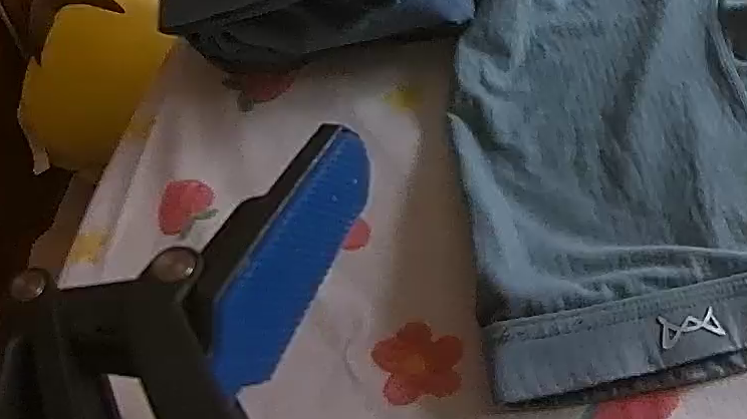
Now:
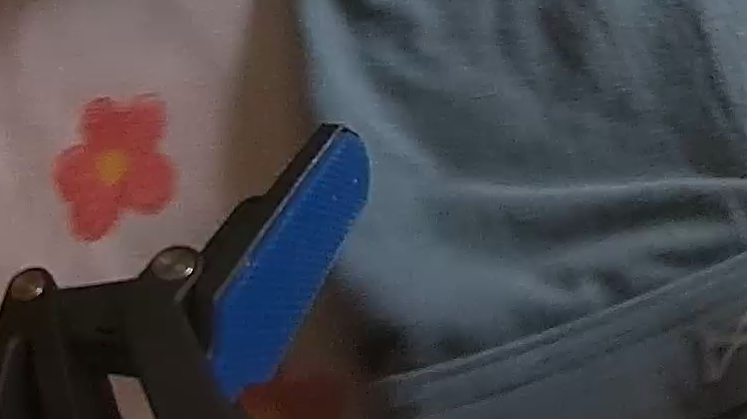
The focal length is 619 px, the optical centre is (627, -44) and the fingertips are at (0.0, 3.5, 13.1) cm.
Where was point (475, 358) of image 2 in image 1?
[541, 317]
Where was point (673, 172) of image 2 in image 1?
[664, 243]
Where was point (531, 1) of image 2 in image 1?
[595, 146]
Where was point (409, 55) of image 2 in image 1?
[520, 173]
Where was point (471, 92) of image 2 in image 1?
[556, 195]
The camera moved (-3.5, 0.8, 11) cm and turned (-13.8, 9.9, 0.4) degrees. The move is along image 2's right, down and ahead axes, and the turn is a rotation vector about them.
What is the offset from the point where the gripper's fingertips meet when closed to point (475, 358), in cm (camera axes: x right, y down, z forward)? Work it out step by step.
In image 1: (541, 317)
Lens distortion: too large to triangulate
Estimated depth: about 8.8 cm
Right of the camera: about -2.6 cm
Down from the camera: about 6.9 cm
Offset = (right, down, depth) - fingertips = (-2.6, 6.9, 8.8) - (0.0, 3.5, 13.1) = (-2.6, 3.4, -4.3) cm
If I closed now, would that point be between the fingertips? no
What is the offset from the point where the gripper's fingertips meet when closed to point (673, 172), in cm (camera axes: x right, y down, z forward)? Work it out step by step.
In image 1: (664, 243)
Lens distortion: noticeable, but triangulation still works here
Without the rotation = (664, 243) rotated by (13.8, -9.9, -0.4) degrees = (559, 78)
Disparity in x = 559 - 673 = -114 px
Pixels from centre = 559 - 627 = -68 px
Depth = (focal length * move right - pixels from centre * move ahead) / disparity = (619 * (-3.5) - (-68) * 11) / (-114) = (-2166.5 - (-748)) / (-114) = -1418.5 / (-114) = 12.4 cm
Right of the camera: about 1.0 cm
Down from the camera: about 4.6 cm
Offset = (right, down, depth) - fingertips = (1.0, 4.6, 12.4) - (0.0, 3.5, 13.1) = (1.0, 1.1, -0.7) cm
If I closed now, would that point be between the fingertips? yes
